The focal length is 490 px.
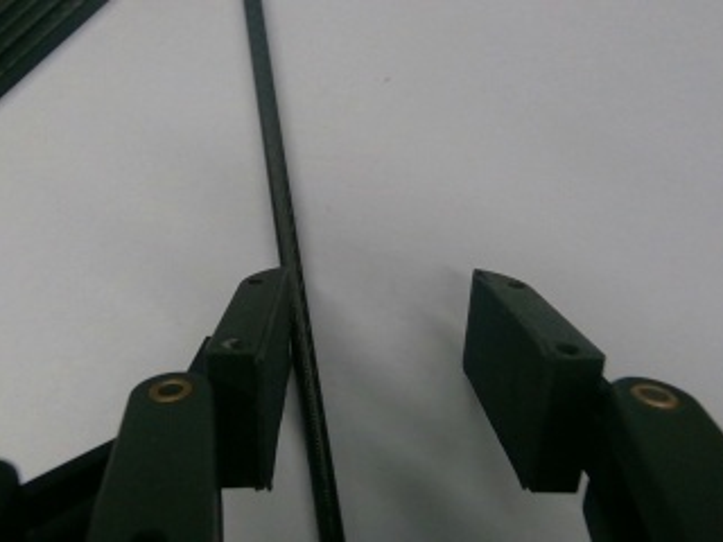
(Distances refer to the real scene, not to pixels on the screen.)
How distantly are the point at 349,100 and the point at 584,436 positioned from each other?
0.107 metres

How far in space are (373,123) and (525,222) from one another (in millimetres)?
49

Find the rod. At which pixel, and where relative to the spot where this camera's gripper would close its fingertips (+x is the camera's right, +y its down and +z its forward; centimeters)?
(276, 147), offset (-2.5, -4.0, 2.0)

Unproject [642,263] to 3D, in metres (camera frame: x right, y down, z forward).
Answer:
(0.071, -0.002, 0.128)

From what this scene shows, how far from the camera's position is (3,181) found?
0.124 meters

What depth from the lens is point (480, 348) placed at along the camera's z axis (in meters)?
0.089

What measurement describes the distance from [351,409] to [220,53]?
11.1 cm

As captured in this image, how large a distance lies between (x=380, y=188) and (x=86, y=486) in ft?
0.312

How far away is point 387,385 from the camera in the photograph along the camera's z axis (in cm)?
11.2

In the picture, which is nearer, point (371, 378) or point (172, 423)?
point (172, 423)

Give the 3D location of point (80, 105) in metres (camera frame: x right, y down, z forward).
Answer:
(-0.080, -0.048, 0.135)

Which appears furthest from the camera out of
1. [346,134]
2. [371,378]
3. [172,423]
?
[346,134]

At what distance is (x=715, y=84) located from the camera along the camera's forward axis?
0.152 meters

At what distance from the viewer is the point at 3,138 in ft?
0.424

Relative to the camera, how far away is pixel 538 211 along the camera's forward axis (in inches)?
5.18

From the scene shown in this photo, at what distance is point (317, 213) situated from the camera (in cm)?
12.7

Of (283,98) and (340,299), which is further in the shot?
(283,98)

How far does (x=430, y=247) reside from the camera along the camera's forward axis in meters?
0.126
